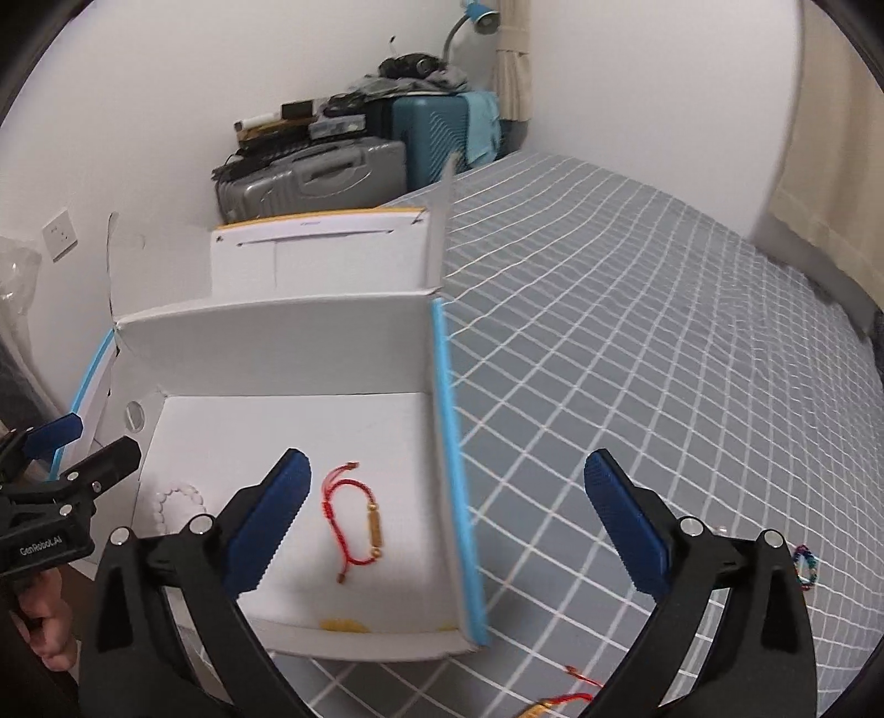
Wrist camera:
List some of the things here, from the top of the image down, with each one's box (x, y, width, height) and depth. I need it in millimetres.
- light blue cloth: [461, 91, 40, 77], 870 mm
- teal suitcase: [366, 95, 103, 96], 738 mm
- gray suitcase: [216, 138, 190, 85], 688 mm
- white cardboard box: [59, 171, 428, 490], 270 mm
- red string bracelet: [322, 462, 61, 121], 267 mm

